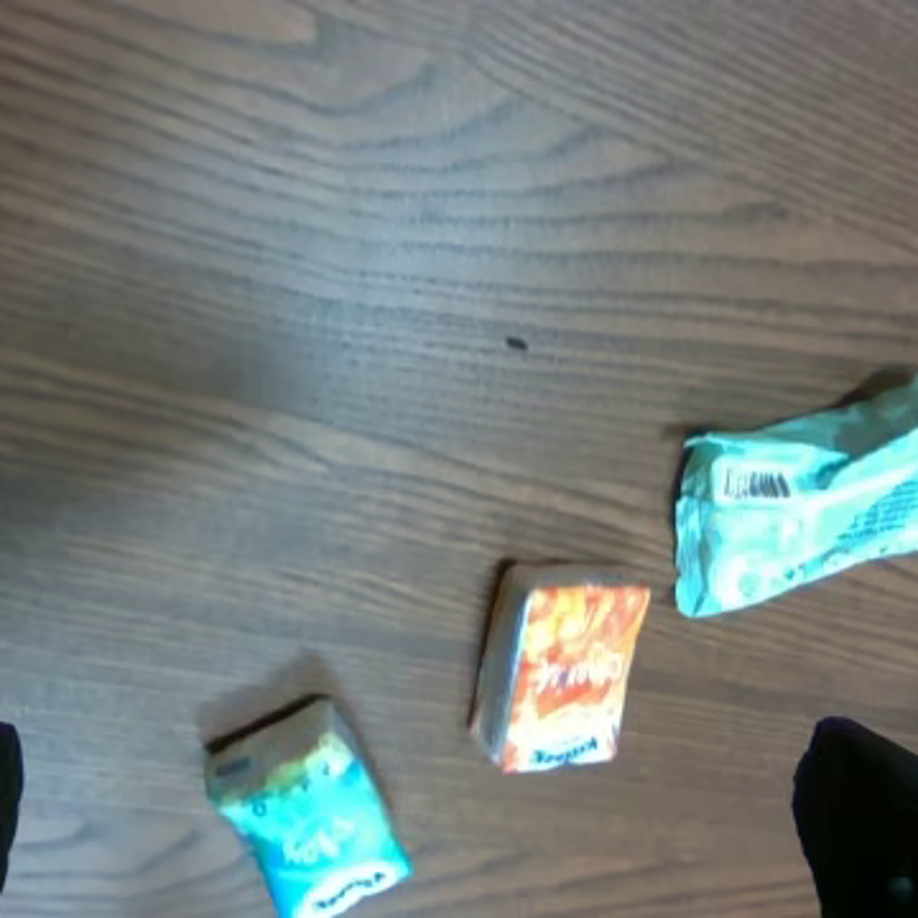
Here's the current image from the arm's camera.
What's the z-distance of the teal packet at x=822, y=493 from the camera?
1: 309 mm 2: 174 mm
Answer: 1: 309 mm
Robot, how far forward along the gripper's axis is the orange packet at x=567, y=613 from your fingertips?
1: 173 mm 2: 95 mm
Answer: 1: 173 mm
What left-right shift would put the TCP in line with the orange packet at x=567, y=613?
1: left: 61 mm 2: right: 61 mm
Answer: 2: right: 61 mm
How far left or right should I steer the arm to line up with the teal packet at x=822, y=493?
1: right: 159 mm 2: left: 159 mm
Answer: 1: right: 159 mm
